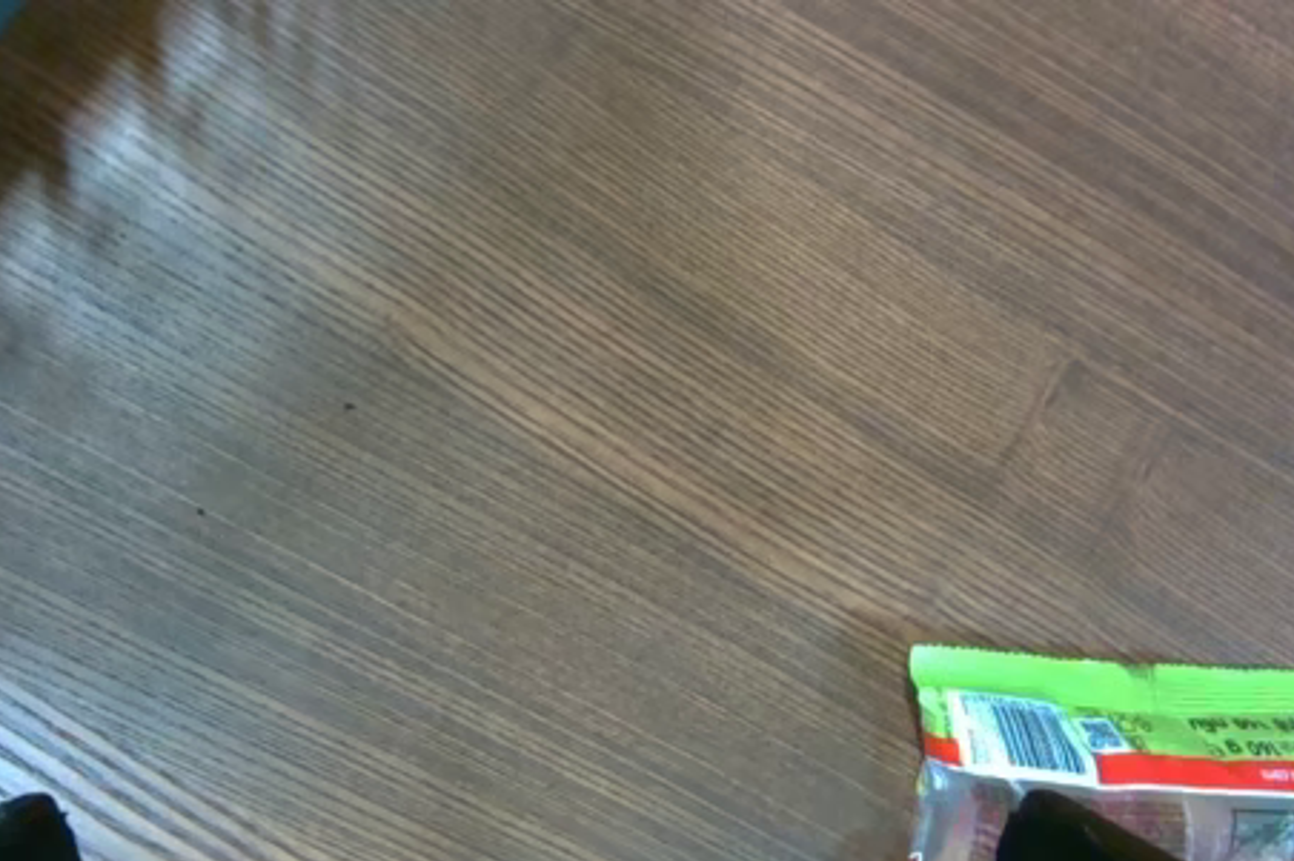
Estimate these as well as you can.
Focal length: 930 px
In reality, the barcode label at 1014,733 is 2.1 centimeters wide.
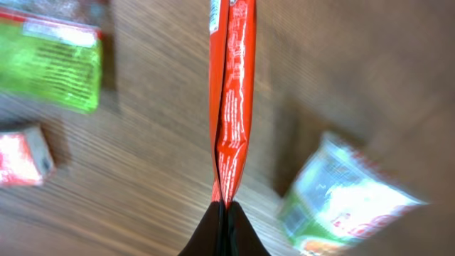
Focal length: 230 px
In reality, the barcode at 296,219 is 1.7 centimeters wide.
